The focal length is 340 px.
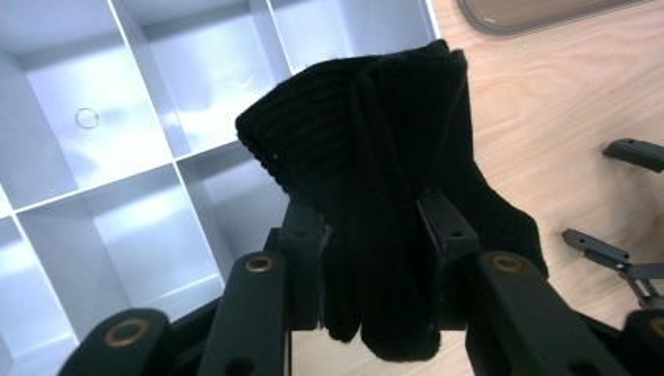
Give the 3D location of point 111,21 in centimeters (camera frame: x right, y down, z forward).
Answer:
(-11.1, -8.4, 17.0)

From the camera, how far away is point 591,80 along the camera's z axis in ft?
0.887

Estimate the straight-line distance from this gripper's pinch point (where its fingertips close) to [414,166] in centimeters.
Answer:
2.8

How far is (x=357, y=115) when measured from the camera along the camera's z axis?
8.5cm

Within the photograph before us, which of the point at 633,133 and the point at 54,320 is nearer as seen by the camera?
the point at 54,320

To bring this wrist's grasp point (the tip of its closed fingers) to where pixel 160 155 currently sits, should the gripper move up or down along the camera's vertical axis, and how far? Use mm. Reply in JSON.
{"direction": "up", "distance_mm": 26}

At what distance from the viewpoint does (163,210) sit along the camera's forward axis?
19.5cm

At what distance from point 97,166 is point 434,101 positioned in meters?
0.182

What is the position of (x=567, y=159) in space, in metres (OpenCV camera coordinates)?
(0.188, -0.023, 0.270)

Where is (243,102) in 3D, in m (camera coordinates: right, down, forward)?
(-0.053, -0.051, 0.202)

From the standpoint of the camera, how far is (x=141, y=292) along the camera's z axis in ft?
0.641

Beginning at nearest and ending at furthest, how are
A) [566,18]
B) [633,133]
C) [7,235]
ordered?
[7,235] < [566,18] < [633,133]

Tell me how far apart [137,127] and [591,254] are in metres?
0.317

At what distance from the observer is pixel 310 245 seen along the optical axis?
7.6 centimetres

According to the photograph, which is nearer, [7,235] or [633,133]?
[7,235]

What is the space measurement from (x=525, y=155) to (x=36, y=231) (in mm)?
298

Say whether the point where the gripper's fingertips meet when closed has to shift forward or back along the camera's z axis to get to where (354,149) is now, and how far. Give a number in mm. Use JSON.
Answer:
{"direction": "back", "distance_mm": 26}

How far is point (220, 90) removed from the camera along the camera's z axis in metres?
0.198

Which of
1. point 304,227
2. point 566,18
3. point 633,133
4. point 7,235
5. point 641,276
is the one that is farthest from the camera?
point 633,133

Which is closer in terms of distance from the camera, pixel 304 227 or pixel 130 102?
pixel 304 227

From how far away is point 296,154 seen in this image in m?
0.086

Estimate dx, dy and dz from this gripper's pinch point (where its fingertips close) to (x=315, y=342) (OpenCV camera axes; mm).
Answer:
(-21, 95, 112)

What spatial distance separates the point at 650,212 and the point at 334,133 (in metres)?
0.354

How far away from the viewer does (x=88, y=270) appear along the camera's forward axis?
0.165 metres

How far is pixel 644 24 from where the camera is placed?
0.279m

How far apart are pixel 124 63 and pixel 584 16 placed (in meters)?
0.327

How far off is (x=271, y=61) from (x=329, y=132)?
5.00 inches
